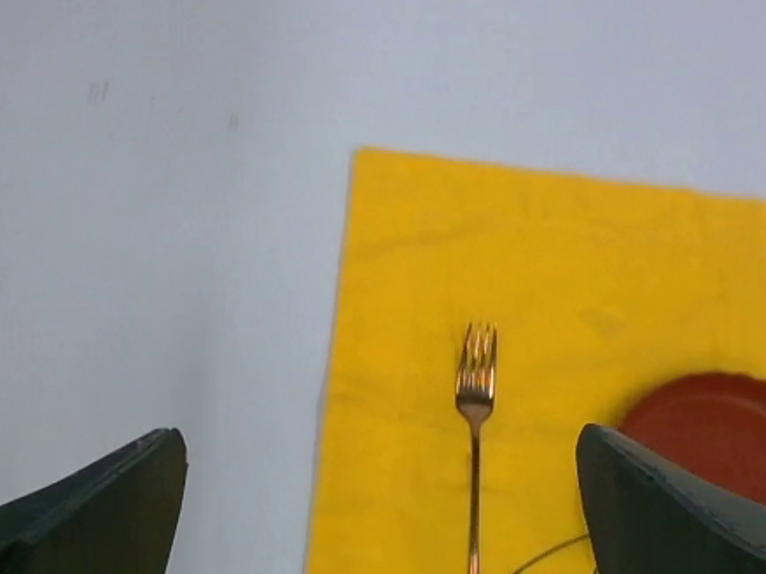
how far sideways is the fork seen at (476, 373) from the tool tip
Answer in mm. Roughly 60 millimetres right.
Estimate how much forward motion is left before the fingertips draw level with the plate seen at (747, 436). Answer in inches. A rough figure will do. Roughly 6 inches.
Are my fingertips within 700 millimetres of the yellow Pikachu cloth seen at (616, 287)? yes
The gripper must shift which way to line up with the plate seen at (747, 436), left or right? I'm going with right.
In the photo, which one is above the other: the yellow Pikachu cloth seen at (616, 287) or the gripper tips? In the photo, the yellow Pikachu cloth seen at (616, 287) is above the gripper tips.
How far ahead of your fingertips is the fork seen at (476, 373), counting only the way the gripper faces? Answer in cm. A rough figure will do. Around 18 centimetres to go.
